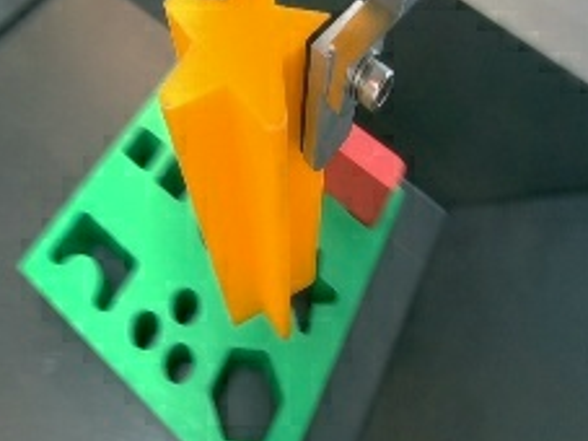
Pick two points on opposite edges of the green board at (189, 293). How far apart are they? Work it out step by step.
Physical size ≈ 24.3 cm
Edge pixels: (45, 232), (338, 356)
Apparent size = √((338 − 45)² + (356 − 232)²) = 318 px
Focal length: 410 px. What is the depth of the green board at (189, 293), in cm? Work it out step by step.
Distance = focal length × physical size ÷ apparent size = 410 × 24.3 ÷ 318 = 31.3 cm
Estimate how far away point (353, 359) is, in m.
0.350
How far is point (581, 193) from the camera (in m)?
0.327
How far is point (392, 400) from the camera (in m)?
0.324
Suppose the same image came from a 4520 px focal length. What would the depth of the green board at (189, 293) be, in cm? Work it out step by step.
Distance = focal length × physical size ÷ apparent size = 4520 × 24.3 ÷ 318 = 345.4 cm
